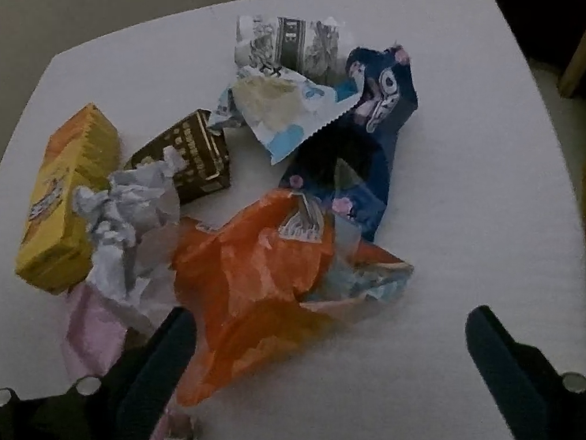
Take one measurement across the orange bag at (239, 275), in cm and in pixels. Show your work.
Real span ≈ 6.8 cm
Opposite edges: (215, 231), (283, 356)
Span in pixels = √((283 - 215)² + (356 - 231)²) = 142 px
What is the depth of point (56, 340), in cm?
18.8
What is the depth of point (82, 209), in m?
0.132
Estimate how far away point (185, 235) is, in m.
0.170
